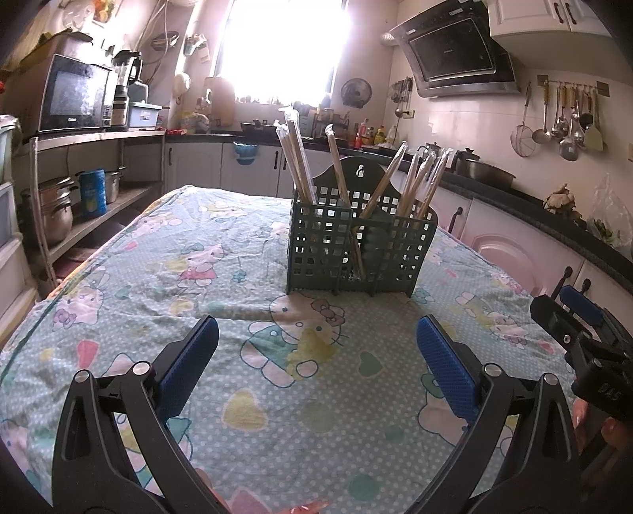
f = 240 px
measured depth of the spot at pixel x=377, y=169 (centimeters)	31.1
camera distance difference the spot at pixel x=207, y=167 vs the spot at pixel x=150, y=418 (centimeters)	142.5
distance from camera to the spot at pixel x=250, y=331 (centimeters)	21.4
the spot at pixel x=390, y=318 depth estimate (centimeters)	26.2
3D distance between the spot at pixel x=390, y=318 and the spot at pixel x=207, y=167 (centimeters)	159.0
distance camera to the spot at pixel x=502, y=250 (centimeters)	49.3
